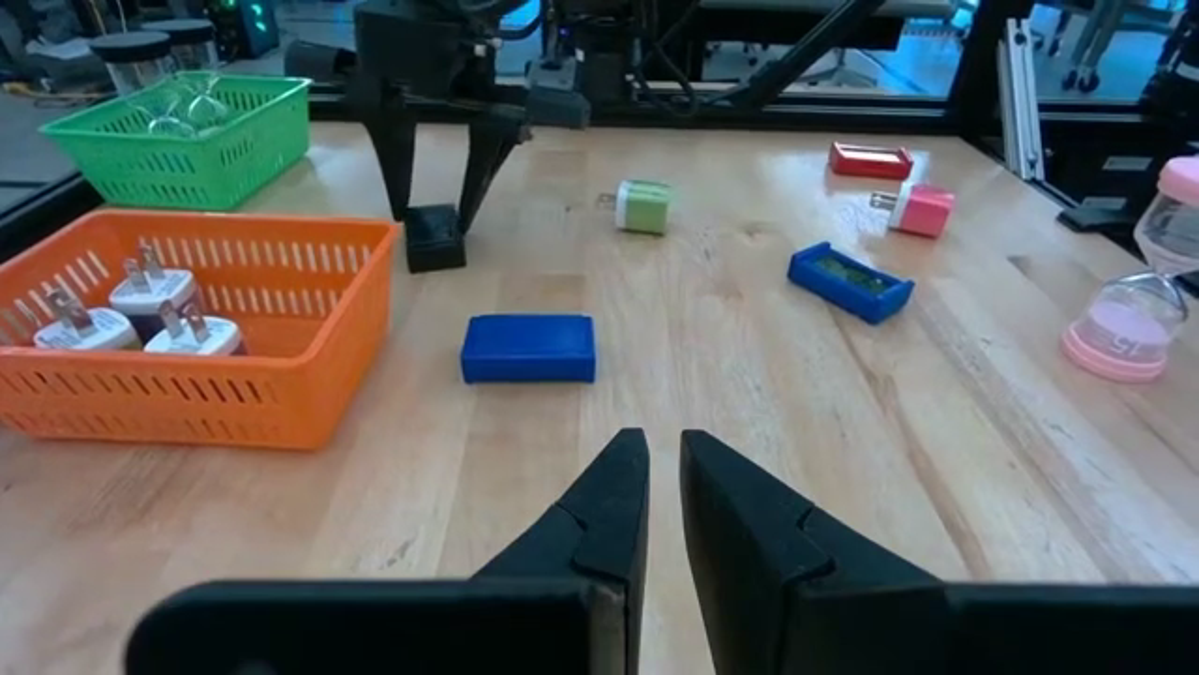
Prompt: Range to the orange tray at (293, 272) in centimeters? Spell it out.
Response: thirty centimetres

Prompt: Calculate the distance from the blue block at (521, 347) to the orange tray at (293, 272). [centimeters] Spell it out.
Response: twelve centimetres

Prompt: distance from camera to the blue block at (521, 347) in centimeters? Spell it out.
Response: twenty-eight centimetres

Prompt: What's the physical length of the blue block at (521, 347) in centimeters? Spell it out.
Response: six centimetres

